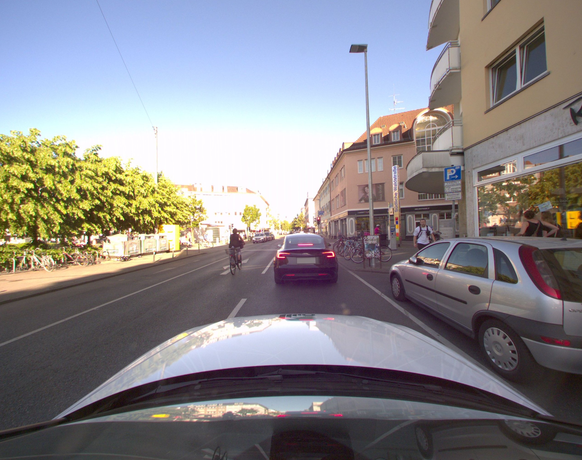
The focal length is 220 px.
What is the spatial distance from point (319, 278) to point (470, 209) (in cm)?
682

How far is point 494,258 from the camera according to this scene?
8.13 feet

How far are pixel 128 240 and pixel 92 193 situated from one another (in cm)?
332

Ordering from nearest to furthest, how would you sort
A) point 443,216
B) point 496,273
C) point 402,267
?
point 496,273
point 402,267
point 443,216

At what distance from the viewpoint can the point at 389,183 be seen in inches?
1003

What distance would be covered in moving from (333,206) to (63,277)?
33815 mm

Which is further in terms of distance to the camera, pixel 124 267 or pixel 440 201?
pixel 440 201

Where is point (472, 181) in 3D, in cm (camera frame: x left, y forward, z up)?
(-677, 812, 178)

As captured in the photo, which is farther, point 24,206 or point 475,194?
point 24,206

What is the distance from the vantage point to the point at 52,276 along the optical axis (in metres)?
9.41

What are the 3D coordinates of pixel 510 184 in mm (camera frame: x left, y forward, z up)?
(-8168, 8079, 1666)

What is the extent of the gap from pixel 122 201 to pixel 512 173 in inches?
774

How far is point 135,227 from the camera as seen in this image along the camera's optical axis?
57.2ft

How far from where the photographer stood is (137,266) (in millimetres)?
11797

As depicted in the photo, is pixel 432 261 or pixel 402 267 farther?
pixel 402 267

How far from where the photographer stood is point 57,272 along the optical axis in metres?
10.0

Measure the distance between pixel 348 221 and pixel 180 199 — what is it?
18.7m

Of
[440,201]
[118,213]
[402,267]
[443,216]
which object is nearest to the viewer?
[402,267]

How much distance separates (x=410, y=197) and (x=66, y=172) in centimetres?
2864

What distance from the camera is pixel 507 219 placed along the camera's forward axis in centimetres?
734

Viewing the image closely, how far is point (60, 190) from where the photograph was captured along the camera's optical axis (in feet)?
37.0

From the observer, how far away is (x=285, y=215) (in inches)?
2551

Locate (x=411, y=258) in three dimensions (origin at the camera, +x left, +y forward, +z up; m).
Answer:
(-2.23, 4.06, -0.52)
